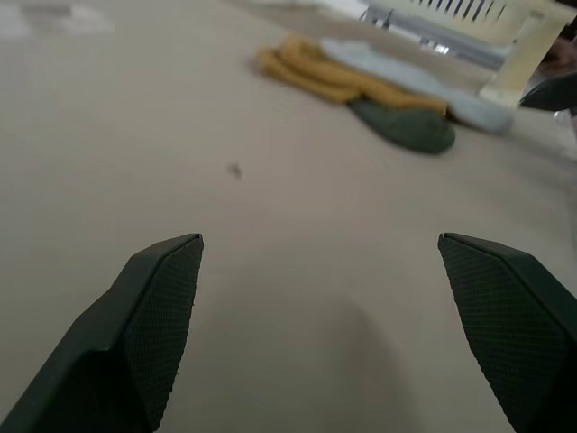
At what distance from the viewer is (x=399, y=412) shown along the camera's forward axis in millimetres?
95

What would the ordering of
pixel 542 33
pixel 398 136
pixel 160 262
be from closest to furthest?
pixel 160 262
pixel 398 136
pixel 542 33

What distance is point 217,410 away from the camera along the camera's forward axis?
7.9 cm

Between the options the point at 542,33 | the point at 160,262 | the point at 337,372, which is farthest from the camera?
the point at 542,33

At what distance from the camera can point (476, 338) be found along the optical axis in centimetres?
8.3

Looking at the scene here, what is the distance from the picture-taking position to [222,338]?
93 millimetres

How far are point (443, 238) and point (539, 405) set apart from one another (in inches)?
1.78

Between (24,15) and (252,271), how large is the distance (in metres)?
0.266

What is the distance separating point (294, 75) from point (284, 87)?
0.021 m

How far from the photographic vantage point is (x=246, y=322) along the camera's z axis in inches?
3.93

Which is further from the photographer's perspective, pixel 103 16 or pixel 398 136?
pixel 103 16

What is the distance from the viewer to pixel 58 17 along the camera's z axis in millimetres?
253

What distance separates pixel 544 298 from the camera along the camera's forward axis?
0.204 feet

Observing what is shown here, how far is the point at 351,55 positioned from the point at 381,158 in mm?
131

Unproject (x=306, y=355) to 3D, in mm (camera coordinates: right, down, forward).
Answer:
(5, 39, 101)

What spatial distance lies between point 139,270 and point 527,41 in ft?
1.523

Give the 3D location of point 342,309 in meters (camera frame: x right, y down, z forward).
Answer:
(0.018, 0.030, 0.116)

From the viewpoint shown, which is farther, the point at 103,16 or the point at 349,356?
the point at 103,16

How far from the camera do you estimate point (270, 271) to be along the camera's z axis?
0.388 feet

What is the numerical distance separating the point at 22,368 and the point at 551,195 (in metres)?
0.270

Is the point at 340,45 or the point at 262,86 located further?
the point at 340,45

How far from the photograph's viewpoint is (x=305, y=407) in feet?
0.296

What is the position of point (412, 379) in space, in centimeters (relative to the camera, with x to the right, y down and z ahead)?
(3.6, 4.7, 10.3)
